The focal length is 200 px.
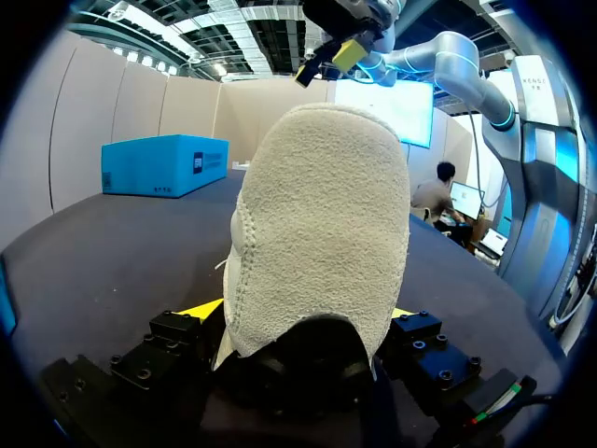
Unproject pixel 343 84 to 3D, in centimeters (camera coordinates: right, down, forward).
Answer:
(51.0, -155.4, 166.5)

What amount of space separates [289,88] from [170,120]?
155.7 centimetres

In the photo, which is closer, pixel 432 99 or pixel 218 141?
pixel 218 141

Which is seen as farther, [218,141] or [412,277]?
[218,141]

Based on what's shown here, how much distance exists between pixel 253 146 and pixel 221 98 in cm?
91.6

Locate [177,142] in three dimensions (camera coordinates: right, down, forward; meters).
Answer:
(-0.247, -0.180, 0.329)

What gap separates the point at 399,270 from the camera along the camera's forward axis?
6.2cm

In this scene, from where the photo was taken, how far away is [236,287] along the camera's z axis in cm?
6.1

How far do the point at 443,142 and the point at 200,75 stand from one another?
207.10 inches

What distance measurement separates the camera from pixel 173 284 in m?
0.143

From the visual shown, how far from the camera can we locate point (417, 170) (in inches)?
72.71

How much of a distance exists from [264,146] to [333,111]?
2.6 cm

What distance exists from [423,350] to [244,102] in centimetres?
277.8

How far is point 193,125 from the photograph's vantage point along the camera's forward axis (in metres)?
2.093

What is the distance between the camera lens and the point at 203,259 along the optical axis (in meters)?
0.187

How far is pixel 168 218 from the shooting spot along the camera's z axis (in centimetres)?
27.0

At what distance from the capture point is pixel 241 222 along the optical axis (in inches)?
2.42

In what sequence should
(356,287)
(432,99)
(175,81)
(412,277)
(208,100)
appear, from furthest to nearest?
1. (208,100)
2. (175,81)
3. (432,99)
4. (412,277)
5. (356,287)

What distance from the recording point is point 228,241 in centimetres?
23.4

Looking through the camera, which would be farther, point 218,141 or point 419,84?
point 419,84

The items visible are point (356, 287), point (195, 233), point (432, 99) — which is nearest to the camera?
point (356, 287)

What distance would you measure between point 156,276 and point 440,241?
1.600ft

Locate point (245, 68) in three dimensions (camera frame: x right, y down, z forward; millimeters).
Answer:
(-1302, -4125, 3713)
